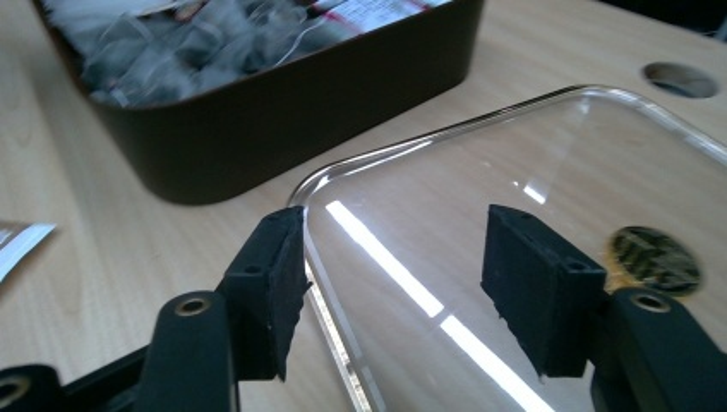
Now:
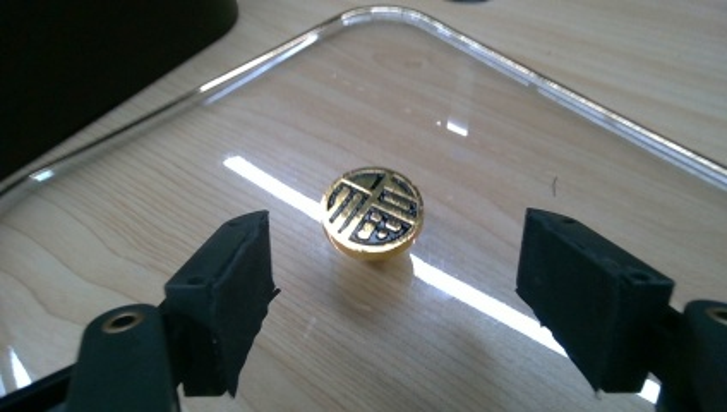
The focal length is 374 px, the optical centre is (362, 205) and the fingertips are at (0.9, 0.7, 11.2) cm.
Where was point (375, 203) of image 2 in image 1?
[654, 258]
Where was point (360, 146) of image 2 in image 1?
[597, 205]
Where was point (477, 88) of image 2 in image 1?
[703, 177]
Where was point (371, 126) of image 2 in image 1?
[603, 189]
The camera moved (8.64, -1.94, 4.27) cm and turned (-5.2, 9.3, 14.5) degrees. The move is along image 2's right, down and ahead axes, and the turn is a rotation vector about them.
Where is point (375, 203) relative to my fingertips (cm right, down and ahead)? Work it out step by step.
Match in image 1: (654, 258)
Lens distortion: small
Without the rotation = (654, 258) rotated by (5.2, -9.3, -14.5) degrees = (566, 161)
Disparity in x = 566 - 375 = 191 px
Pixels from centre = 566 - 362 = 204 px
Depth = (focal length * move right - pixels from centre * move ahead) / disparity = (374 * 8.64 - 204 * 4.27) / 191 = (3231.36 - 871.08) / 191 = 2360.28 / 191 = 12.4 cm
Right of the camera = (x - centre x) * depth / focal length = (375 - 362) * 12.4 / 374 = 0.4 cm
Down from the camera = (y - centre y) * depth / focal length = (203 - 205) * 12.4 / 374 = -0.1 cm
From the fingertips = (right, down, depth) - fingertips = (0.4, -0.1, 12.4) - (0.9, 0.7, 11.2) = (-0.5, -0.8, 1.2) cm
Is that point where the fingertips would close? maybe
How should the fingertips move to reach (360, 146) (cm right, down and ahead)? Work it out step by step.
Match in image 1: (597, 205)
Lens distortion: small
Without the rotation = (597, 205) rotated by (5.2, -9.3, -14.5) degrees = (511, 125)
Disparity in x = 511 - 360 = 151 px
Pixels from centre = 511 - 362 = 149 px
Depth = (focal length * move right - pixels from centre * move ahead) / disparity = (374 * 8.64 - 149 * 4.27) / 151 = (3231.36 - 636.23) / 151 = 2595.13 / 151 = 17.2 cm
Right of the camera = (x - centre x) * depth / focal length = (360 - 362) * 17.2 / 374 = -0.1 cm
Down from the camera = (y - centre y) * depth / focal length = (146 - 205) * 17.2 / 374 = -2.7 cm
From the fingertips = (right, down, depth) - fingertips = (-0.1, -2.7, 17.2) - (0.9, 0.7, 11.2) = (-1.0, -3.4, 6.0) cm
Is that point where the fingertips would close? no
